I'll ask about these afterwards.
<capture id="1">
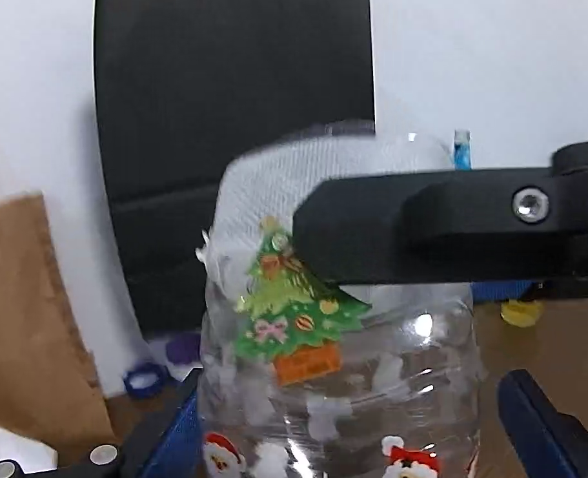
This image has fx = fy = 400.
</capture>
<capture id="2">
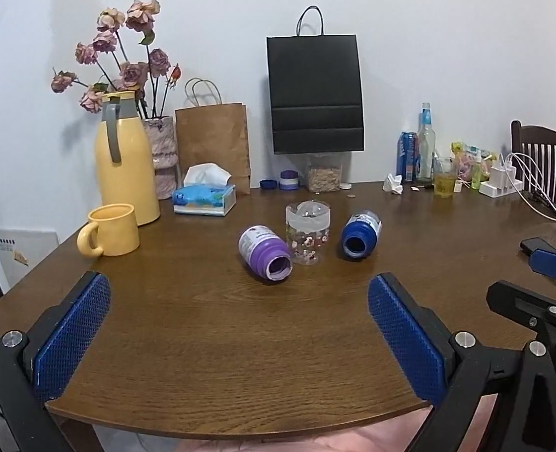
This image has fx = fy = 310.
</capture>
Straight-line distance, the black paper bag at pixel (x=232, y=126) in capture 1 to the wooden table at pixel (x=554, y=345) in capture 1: 0.498 meters.
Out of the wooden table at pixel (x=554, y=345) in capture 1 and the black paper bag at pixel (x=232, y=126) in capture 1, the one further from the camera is the wooden table.
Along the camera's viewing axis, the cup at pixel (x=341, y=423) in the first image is 0.075 meters out.
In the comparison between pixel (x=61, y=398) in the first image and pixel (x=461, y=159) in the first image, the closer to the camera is pixel (x=61, y=398) in the first image.
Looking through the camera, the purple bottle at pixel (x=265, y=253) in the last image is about 0.430 meters away.
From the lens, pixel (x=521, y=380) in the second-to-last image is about 0.093 meters away.
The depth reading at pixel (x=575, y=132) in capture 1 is 0.818 meters.
